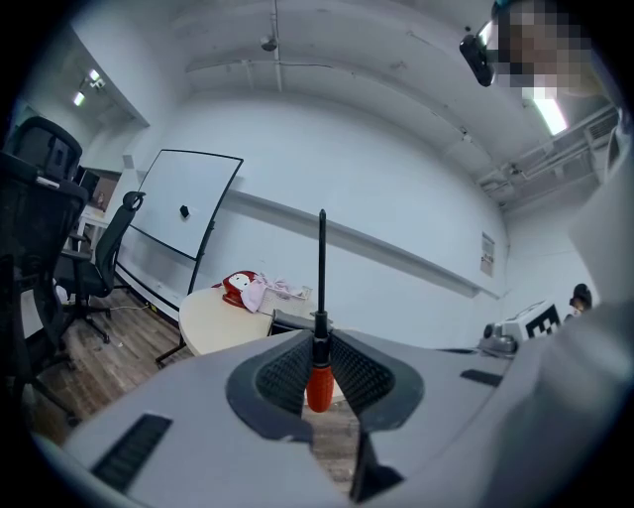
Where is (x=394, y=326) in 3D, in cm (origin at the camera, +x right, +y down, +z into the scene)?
(70.3, 67.7, 122.3)

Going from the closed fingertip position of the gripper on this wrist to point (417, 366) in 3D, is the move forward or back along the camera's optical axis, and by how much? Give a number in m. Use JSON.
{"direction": "back", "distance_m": 0.059}

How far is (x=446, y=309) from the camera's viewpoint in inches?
49.81

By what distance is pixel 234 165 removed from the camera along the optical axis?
1.038 metres

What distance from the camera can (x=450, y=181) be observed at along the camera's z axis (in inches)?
54.04

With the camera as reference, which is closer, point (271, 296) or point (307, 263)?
point (271, 296)

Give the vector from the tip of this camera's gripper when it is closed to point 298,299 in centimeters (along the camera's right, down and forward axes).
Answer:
(-11.2, 17.9, 63.6)

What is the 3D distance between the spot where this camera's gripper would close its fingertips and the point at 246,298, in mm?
679

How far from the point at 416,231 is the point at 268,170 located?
1467 mm

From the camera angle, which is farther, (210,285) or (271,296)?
(210,285)

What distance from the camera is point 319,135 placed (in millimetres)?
1295

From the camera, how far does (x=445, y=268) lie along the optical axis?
4.026ft

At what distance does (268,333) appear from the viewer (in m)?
0.469

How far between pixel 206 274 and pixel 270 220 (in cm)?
78.4

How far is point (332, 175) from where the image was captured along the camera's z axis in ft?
4.088

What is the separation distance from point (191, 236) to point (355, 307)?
1445 mm

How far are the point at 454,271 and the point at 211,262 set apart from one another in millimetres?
2390

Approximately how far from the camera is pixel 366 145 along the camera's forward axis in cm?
132.0

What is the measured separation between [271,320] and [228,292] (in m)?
0.388

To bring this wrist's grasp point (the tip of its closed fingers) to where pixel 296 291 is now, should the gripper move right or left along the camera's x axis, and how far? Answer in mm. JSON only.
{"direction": "left", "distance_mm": 151}

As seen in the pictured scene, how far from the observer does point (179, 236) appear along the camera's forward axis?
0.931 m

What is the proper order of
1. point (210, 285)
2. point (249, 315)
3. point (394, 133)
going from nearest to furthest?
point (249, 315) < point (210, 285) < point (394, 133)

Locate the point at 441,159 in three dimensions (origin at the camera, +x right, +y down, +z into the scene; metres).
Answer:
(1.570, -1.219, 1.406)

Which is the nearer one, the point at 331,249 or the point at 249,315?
the point at 249,315

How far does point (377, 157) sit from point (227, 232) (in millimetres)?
1647

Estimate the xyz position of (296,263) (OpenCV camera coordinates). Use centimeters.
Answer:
(-19.0, 8.0, 126.2)

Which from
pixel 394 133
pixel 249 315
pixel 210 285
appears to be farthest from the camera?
pixel 394 133
